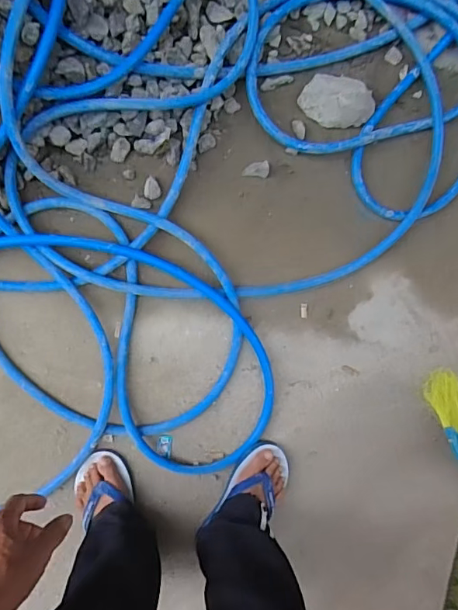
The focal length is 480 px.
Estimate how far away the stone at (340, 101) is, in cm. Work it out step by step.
Opposite edges: (297, 101), (375, 101)
Actual size ≈ 14.4 cm
Size in the image = 375 − 297 = 78 px
Distance from the camera = focal length × actual size ÷ size in the image = 480 × 14.4 ÷ 78 = 88.6 cm
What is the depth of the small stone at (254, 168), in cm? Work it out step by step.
Opposite edges: (242, 171), (270, 171)
Actual size ≈ 5.1 cm
Size in the image = 270 − 242 = 28 px
Distance from the camera = focal length × actual size ÷ size in the image = 480 × 5.1 ÷ 28 = 87.4 cm
